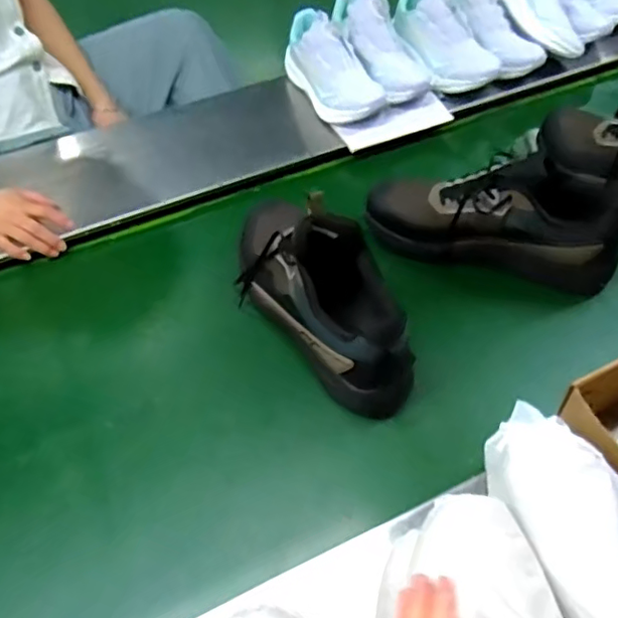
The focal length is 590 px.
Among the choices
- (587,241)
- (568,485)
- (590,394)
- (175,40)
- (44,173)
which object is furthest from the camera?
(175,40)

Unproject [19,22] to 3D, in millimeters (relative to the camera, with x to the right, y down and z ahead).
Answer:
(-467, -462, 983)

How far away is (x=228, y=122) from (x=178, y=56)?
0.295 m

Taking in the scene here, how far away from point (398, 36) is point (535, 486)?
787 millimetres

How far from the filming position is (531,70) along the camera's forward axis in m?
0.978

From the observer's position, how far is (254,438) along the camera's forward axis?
0.659m

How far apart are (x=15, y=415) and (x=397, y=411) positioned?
0.451 meters

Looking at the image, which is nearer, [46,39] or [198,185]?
[198,185]

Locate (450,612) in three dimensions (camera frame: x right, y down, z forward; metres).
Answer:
(0.078, 0.168, 0.318)

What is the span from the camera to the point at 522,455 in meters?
0.485

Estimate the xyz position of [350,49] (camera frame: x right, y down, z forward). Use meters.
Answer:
(0.068, -0.418, 0.965)

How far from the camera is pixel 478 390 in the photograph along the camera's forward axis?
0.694 meters

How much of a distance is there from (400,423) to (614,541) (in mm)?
279

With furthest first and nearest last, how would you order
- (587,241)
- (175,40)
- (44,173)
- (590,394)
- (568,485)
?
1. (175,40)
2. (44,173)
3. (587,241)
4. (590,394)
5. (568,485)

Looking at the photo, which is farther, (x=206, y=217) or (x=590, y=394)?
(x=206, y=217)

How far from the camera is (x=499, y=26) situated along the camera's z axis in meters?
1.000

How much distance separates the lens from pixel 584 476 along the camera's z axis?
18.18 inches

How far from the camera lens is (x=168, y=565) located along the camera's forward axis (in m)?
0.601

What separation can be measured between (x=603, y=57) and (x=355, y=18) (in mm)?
470

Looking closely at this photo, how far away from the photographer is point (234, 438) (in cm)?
66.1

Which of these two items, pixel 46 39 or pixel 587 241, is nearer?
pixel 587 241

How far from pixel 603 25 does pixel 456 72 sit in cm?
27.8

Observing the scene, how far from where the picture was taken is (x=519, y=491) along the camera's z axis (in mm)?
471
